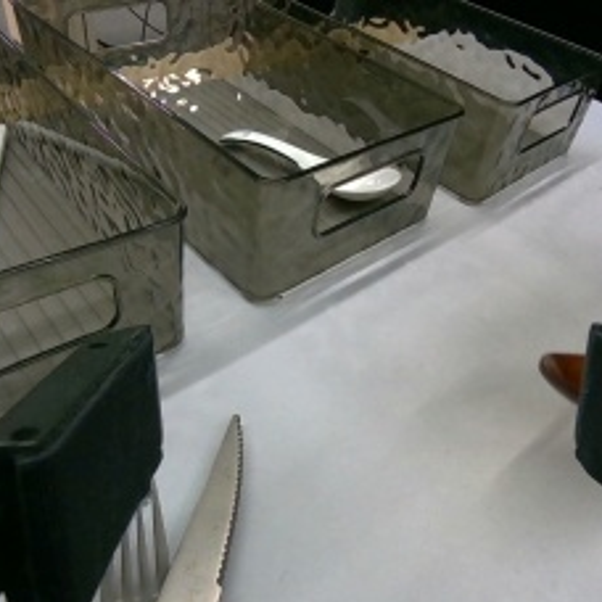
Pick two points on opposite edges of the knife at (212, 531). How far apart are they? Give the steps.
True span ≈ 1.7 cm
Edge pixels: (188, 523), (231, 537)
Span in the image = √((231 − 188)² + (537 − 523)²) = 45 px
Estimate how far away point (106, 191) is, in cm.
28.3
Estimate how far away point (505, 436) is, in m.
0.268
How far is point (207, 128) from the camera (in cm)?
42.3
